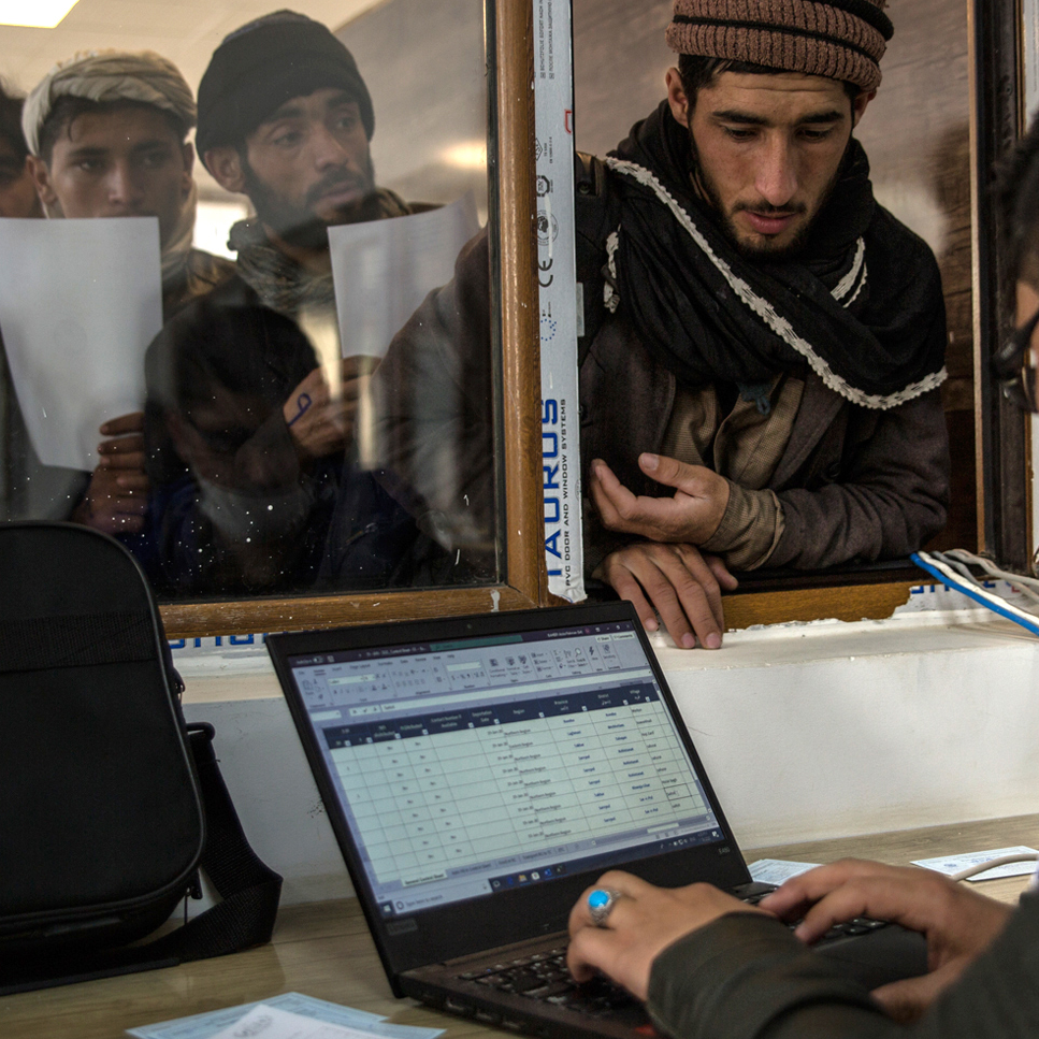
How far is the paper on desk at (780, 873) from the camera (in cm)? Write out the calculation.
Endpoints: (749, 863), (813, 869)
True size ≈ 5.7 cm
Size in the image = √((813 - 749)² + (869 - 863)²) = 64 px
Focal length ≈ 1390 px
Depth = focal length · true size / size in the image = 1390 · 5.7 / 64 = 123.8 cm
